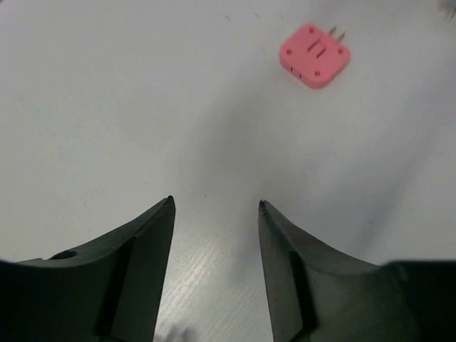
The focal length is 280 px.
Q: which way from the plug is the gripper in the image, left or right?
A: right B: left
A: B: left
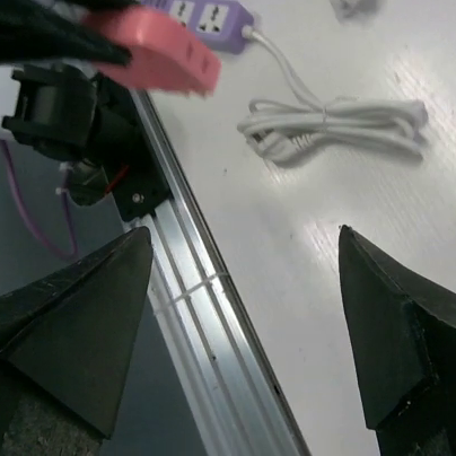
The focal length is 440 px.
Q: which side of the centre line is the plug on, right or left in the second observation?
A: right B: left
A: B: left
